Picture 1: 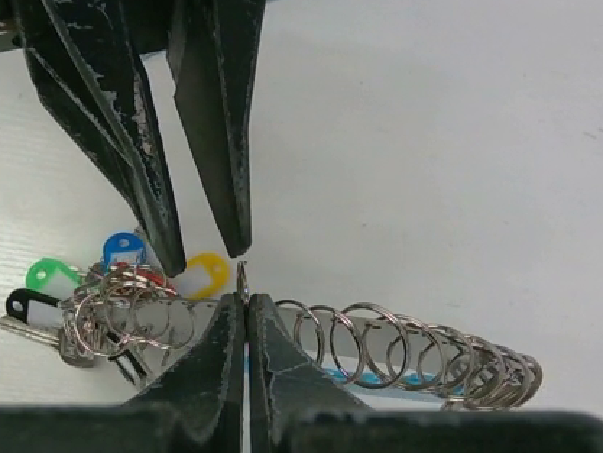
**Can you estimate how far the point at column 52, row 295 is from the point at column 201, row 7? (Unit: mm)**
The actual distance between the point at column 201, row 7 and the point at column 52, row 295 is close to 186 millimeters.

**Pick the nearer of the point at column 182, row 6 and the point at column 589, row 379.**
Between the point at column 182, row 6 and the point at column 589, row 379, the one more in the foreground is the point at column 182, row 6.

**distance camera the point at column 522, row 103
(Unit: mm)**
By my estimate, the point at column 522, row 103 is 416 millimeters from the camera.

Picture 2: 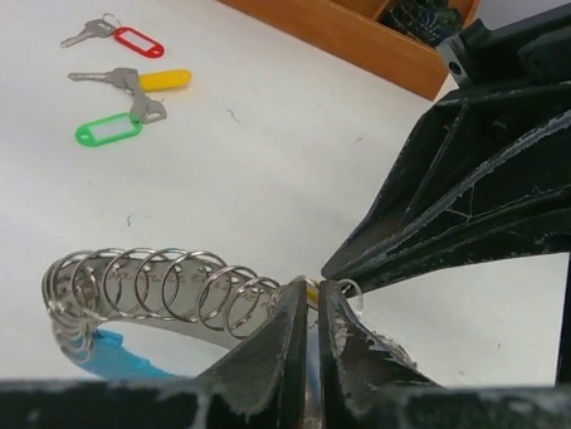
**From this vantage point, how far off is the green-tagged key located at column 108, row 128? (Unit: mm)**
In camera coordinates, the green-tagged key located at column 108, row 128 has a depth of 374 millimeters.

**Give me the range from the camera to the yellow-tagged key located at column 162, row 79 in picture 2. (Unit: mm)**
The z-distance from the camera to the yellow-tagged key located at column 162, row 79 in picture 2 is 413 millimeters.

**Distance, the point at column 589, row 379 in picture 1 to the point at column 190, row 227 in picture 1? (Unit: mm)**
The direct distance between the point at column 589, row 379 in picture 1 and the point at column 190, row 227 in picture 1 works out to 252 millimeters.

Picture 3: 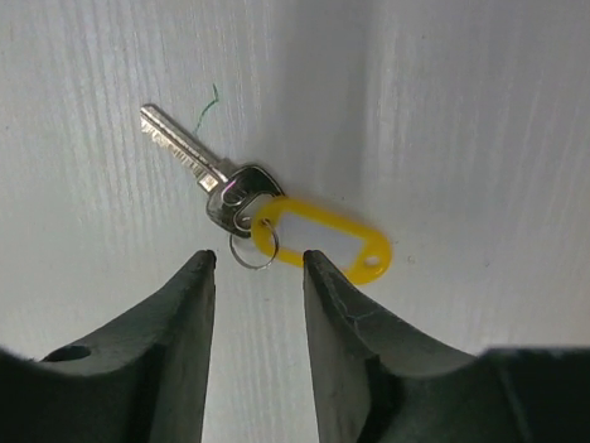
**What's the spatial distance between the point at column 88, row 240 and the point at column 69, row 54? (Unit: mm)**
Straight-line distance, the point at column 88, row 240 to the point at column 69, row 54: 62 millimeters.

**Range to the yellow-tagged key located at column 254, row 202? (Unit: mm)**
The image puts the yellow-tagged key located at column 254, row 202 at a depth of 155 millimeters.

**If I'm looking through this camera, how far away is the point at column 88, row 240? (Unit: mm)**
From where the picture was taken, the point at column 88, row 240 is about 163 millimeters away.

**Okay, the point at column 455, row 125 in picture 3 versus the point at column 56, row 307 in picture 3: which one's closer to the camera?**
Of the point at column 455, row 125 in picture 3 and the point at column 56, row 307 in picture 3, the shallower in depth is the point at column 455, row 125 in picture 3.

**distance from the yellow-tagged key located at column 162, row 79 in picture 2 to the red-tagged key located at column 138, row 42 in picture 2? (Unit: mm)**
Between the yellow-tagged key located at column 162, row 79 in picture 2 and the red-tagged key located at column 138, row 42 in picture 2, the distance is 62 millimeters.

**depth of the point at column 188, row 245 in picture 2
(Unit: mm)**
The distance from the camera to the point at column 188, row 245 in picture 2 is 328 millimeters.

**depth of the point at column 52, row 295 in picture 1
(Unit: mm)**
Looking through the camera, the point at column 52, row 295 in picture 1 is about 273 millimeters away.

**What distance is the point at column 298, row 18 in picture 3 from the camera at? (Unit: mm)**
The point at column 298, row 18 in picture 3 has a depth from the camera of 128 millimeters.

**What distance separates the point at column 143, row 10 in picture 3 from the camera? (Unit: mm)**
The point at column 143, row 10 in picture 3 sits 126 millimeters from the camera.

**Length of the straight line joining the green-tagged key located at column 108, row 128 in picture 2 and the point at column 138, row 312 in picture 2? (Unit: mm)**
The straight-line distance between the green-tagged key located at column 108, row 128 in picture 2 and the point at column 138, row 312 in picture 2 is 255 millimeters.

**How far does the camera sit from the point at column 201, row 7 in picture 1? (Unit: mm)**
The point at column 201, row 7 in picture 1 lies at roughly 143 millimeters from the camera.

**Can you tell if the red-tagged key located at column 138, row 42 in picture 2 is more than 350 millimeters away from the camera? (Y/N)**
Y

